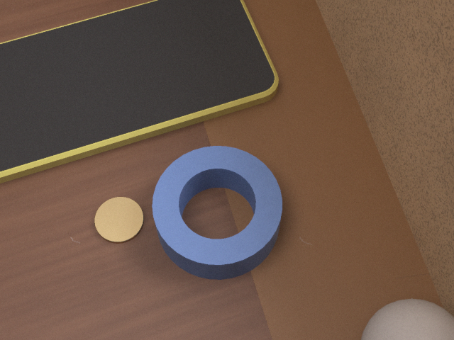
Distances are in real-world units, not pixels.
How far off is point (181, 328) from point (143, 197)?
6.1cm

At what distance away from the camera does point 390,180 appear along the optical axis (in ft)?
1.059

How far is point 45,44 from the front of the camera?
34.7cm

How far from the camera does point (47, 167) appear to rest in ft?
1.061

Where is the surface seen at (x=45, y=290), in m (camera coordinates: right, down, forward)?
(-0.076, 0.051, 0.301)

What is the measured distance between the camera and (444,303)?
0.966ft

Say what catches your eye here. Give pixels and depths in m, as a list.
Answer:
- coin [119, 219]: 0.313 m

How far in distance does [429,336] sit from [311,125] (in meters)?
0.119

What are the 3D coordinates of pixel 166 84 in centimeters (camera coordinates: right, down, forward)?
(-2.8, -4.0, 33.6)

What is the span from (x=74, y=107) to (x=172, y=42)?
57mm

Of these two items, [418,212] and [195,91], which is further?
[195,91]

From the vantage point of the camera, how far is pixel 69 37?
349 millimetres

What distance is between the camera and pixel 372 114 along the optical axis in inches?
12.78

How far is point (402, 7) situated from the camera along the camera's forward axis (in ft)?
0.866

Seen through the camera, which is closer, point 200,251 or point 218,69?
point 200,251

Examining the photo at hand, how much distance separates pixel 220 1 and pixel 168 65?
4.5cm

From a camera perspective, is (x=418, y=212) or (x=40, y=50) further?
(x=40, y=50)

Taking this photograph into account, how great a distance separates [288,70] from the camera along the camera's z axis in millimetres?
350
